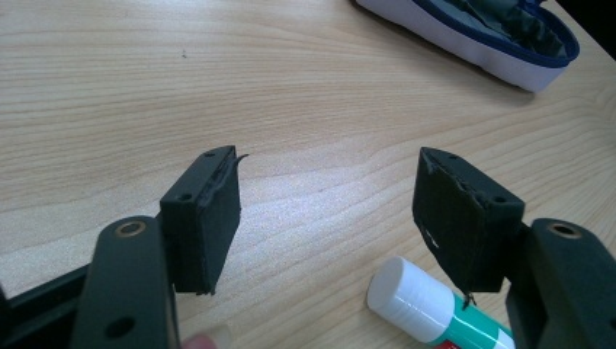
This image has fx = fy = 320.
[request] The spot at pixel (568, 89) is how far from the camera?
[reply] Depth: 34.8 cm.
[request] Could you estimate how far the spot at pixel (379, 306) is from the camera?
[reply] I'd estimate 12.7 cm.
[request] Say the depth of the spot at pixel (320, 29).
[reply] 22.8 cm.
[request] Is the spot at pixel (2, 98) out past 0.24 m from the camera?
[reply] no
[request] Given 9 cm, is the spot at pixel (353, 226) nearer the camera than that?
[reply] no
